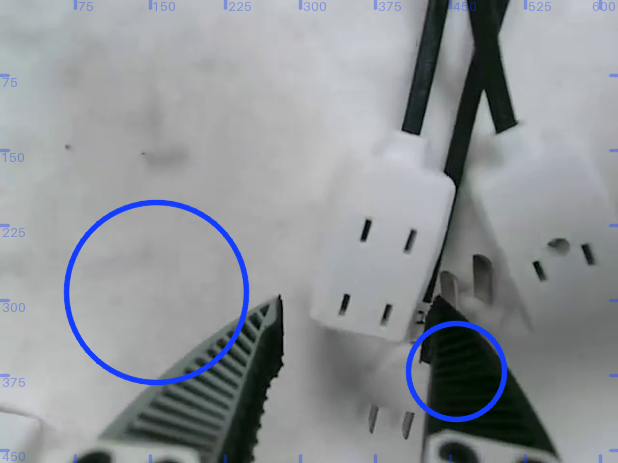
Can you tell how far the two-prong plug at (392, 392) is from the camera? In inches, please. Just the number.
5.7
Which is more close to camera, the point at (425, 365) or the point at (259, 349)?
point at (259, 349)
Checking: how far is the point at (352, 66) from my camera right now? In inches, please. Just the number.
4.6
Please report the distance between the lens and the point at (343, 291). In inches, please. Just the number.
4.8
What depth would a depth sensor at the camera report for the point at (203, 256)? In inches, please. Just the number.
5.5
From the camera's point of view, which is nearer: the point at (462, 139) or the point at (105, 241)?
point at (462, 139)
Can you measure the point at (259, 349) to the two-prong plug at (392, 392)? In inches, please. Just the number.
2.4
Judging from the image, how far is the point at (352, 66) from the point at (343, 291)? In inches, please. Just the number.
2.4
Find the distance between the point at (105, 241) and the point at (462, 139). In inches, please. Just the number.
4.4
